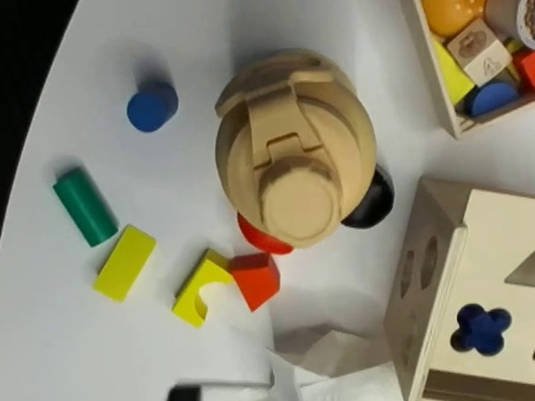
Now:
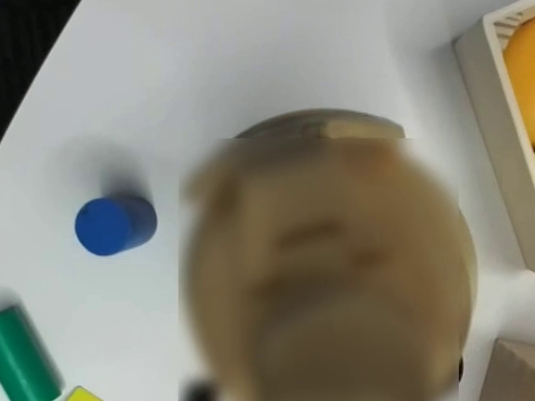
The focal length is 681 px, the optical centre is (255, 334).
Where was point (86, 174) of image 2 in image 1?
[125, 68]
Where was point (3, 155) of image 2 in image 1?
[63, 56]
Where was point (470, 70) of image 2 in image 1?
out of view
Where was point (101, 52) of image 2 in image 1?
out of view
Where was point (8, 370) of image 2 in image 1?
[83, 214]
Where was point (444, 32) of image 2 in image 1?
out of view
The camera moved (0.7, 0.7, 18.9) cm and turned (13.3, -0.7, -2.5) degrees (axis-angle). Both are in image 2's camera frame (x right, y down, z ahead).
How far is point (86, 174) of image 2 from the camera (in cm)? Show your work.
In image 1: (125, 68)
Lens distortion: small
With the camera's turn undone = (125, 68) rotated by (-13.3, 0.7, 2.5) degrees = (149, 233)
Shift in x = 149 − 86 = 63 px
Pixels from centre = 149 − 255 = -106 px
Depth = (focal length × move right − pixels from centre × move ahead) ÷ shift = (681 × 0.7 − (-106) × 18.9) ÷ 63 = (476.7 − (-2003.4)) ÷ 63 = 2480.1 ÷ 63 = 39.4 cm
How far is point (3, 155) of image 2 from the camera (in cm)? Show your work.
In image 1: (63, 56)
Lens distortion: small
With the camera's turn undone = (63, 56) rotated by (-13.3, 0.7, 2.5) degrees = (92, 221)
Shift in x = 92 − 3 = 89 px
Pixels from centre = 92 − 255 = -163 px
Depth = (focal length × move right − pixels from centre × move ahead) ÷ shift = (681 × 0.7 − (-163) × 18.9) ÷ 89 = (476.7 − (-3080.7)) ÷ 89 = 3557.4 ÷ 89 = 40.0 cm
